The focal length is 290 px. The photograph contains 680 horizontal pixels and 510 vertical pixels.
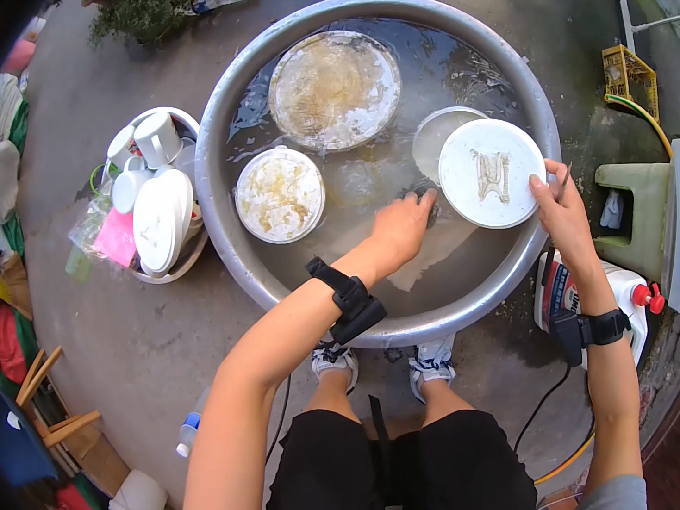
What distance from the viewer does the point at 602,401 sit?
0.189 meters

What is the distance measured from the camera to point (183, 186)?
0.375 meters

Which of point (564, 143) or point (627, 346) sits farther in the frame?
point (564, 143)

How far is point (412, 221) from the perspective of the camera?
0.362m

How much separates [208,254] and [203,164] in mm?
239

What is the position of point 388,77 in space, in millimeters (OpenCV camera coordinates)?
(62, -266, 362)

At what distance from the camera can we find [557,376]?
0.547 m

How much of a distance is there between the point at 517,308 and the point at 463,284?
19.9 cm

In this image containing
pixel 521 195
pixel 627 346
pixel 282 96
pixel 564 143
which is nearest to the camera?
pixel 627 346

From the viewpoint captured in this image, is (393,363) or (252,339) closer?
(252,339)

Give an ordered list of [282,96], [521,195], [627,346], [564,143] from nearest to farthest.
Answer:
[627,346] < [521,195] < [282,96] < [564,143]

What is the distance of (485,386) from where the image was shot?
587 millimetres

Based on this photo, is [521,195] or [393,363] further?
[393,363]

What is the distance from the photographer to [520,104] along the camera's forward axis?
0.335m

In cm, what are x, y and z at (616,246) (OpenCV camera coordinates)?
(56.5, -2.8, 38.0)

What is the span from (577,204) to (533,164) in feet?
0.243

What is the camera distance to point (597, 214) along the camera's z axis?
1.495 feet

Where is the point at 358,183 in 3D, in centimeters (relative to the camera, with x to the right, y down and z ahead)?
(2.6, -10.5, 40.8)

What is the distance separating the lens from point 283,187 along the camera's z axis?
0.419 m

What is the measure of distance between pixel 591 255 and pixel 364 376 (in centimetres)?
52.9

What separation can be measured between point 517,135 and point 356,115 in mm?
227

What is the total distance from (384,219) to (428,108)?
0.740 ft

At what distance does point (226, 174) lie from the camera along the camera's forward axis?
16.39 inches
